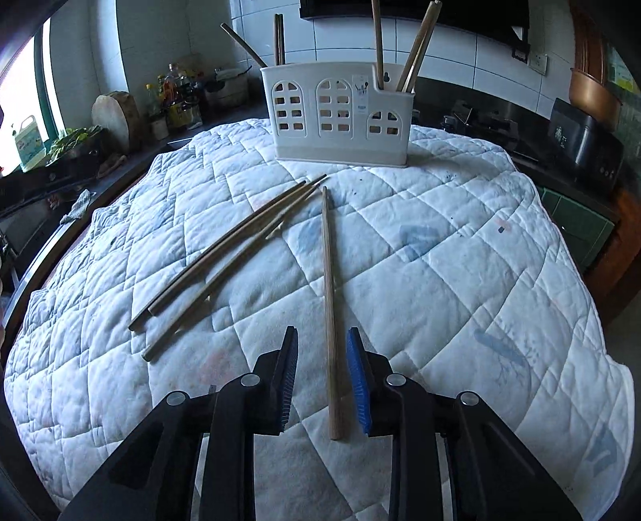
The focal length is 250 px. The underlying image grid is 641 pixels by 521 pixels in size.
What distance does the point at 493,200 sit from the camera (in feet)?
0.80

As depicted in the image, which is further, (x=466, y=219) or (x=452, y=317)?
(x=466, y=219)

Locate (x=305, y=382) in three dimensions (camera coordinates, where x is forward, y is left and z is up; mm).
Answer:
(133, 8, -63)

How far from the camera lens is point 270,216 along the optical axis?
0.23 meters

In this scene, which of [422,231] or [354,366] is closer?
[354,366]

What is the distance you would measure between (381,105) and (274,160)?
0.563 ft

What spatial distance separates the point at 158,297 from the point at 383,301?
17.6cm

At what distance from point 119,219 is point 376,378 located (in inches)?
16.12

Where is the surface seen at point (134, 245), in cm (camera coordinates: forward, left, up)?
(23.3, 22.1, 3.3)

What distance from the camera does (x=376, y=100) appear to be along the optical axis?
9.24 inches

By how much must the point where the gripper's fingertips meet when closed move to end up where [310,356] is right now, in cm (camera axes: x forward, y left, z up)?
(1.5, 0.7, -1.4)

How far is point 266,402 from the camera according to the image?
0.226ft

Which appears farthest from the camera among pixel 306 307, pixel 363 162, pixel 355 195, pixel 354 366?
pixel 363 162

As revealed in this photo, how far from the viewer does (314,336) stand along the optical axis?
152 mm

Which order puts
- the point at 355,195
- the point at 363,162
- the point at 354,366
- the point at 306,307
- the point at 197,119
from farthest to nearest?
the point at 197,119 → the point at 363,162 → the point at 355,195 → the point at 306,307 → the point at 354,366

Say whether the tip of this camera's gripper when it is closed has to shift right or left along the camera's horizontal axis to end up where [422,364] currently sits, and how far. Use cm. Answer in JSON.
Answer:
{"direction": "right", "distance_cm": 6.2}

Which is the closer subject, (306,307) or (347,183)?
(306,307)

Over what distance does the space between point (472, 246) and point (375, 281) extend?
0.11m

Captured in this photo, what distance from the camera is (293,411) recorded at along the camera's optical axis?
122 millimetres

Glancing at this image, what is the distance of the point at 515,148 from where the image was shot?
0.47 meters

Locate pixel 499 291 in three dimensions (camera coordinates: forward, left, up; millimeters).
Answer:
(162, -147, -15)

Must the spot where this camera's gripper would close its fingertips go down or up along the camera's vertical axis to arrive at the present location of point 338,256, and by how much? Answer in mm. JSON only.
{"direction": "up", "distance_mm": 50}

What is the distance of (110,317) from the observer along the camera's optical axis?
0.17 meters

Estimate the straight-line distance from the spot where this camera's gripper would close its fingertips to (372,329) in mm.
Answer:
41

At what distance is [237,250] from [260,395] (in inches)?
6.21

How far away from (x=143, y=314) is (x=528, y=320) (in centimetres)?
31.2

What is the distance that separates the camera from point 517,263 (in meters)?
0.18
